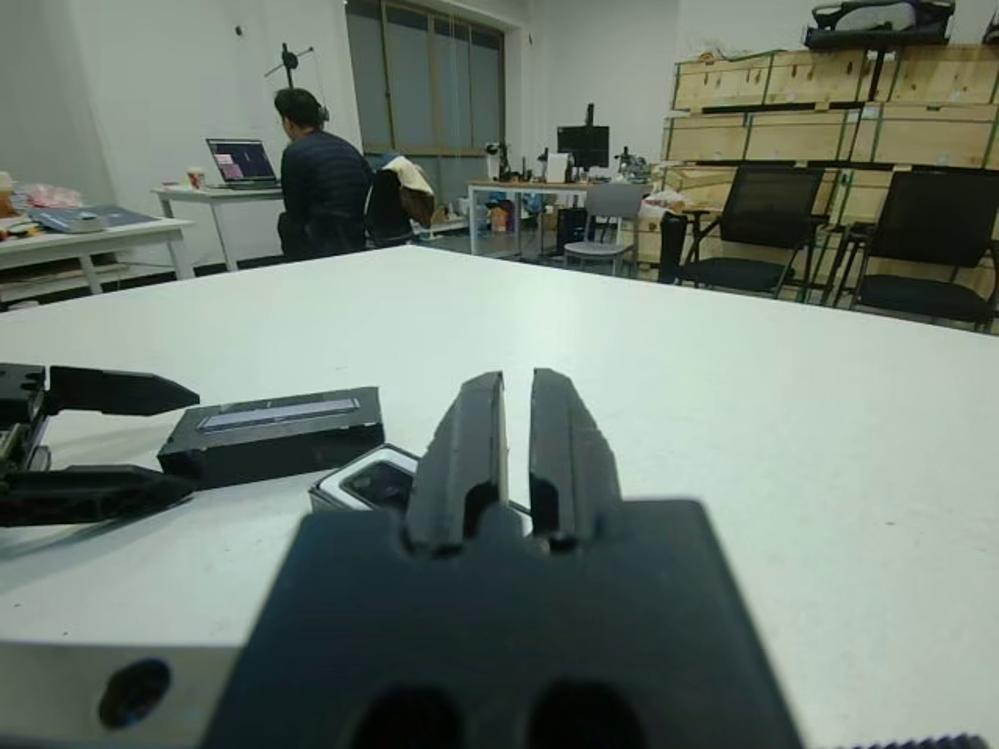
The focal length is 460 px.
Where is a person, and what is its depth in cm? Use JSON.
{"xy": [325, 191], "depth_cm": 219.9}
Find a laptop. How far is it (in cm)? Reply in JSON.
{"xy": [247, 161], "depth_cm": 287.2}
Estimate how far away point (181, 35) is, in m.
2.950
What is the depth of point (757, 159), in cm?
269.2
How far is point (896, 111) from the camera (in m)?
2.180
